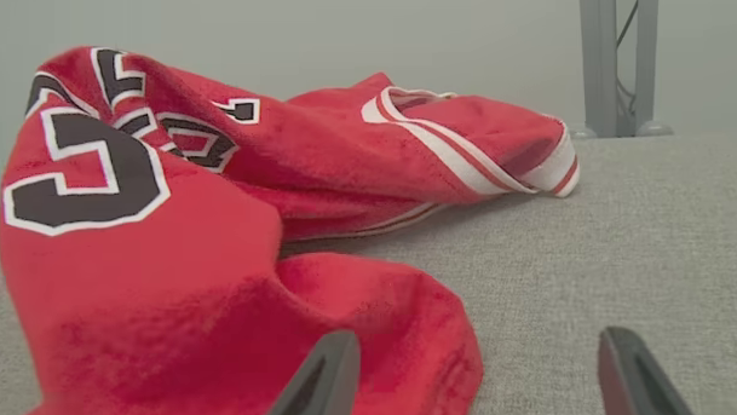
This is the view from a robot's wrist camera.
### please estimate depth for point (0, 114)
84.9 centimeters

### For this image, determine the depth of point (703, 263).
21.1 centimeters

### What's the distance between point (703, 263) and point (416, 138)?
12.8 centimeters

### Distance of point (138, 266) from the lens?
15.5 centimeters

### 30 centimeters: is point (101, 238) farther than that from the camera? Yes or no?
No

